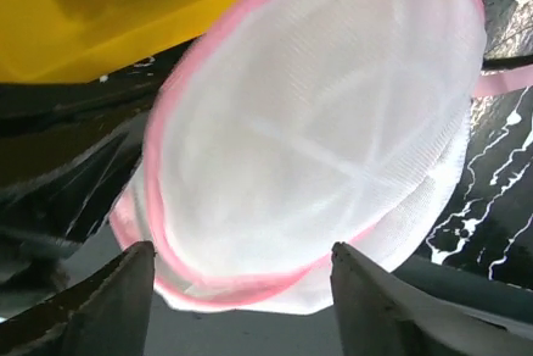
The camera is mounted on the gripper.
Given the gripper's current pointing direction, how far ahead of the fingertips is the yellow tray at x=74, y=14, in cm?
13.9 centimetres
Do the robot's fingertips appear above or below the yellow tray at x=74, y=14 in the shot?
Below
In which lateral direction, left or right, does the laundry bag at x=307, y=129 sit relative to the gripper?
Right
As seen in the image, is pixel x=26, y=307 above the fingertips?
No
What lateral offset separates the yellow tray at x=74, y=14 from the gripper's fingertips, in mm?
Left by 83 millimetres
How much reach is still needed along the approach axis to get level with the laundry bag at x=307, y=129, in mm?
65 millimetres
